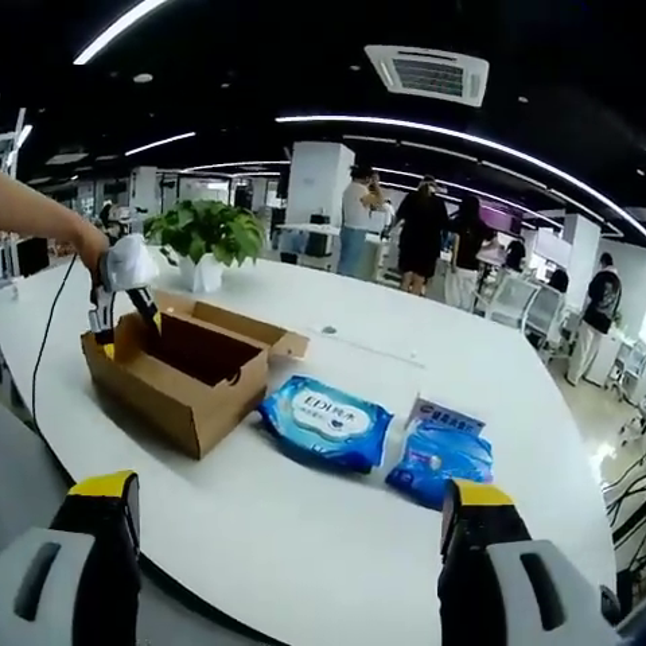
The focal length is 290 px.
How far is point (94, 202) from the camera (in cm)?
466.6
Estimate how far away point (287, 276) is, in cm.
112.4
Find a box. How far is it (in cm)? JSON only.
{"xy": [194, 380], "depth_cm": 46.5}
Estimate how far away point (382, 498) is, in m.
0.295
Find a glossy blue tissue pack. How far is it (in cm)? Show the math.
Position in the image: (320, 423)
Opposite edges: (264, 401), (383, 450)
Apparent size = sqrt((383 - 264)^2 + (450 - 401)^2) = 129 px
Real size ≈ 16.7 cm
Distance = focal length * real size / apparent size = 290 * 16.7 / 129 = 37.5 cm
